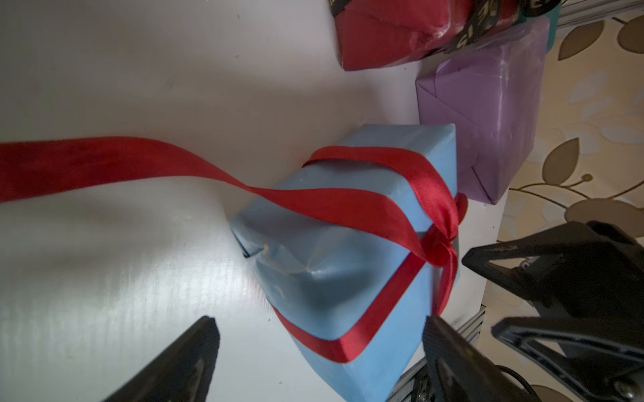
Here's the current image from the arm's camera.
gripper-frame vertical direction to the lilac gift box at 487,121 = up
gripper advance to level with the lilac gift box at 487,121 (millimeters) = 148
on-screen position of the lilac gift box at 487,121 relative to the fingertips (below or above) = above
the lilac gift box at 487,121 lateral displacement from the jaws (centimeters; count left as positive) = -15
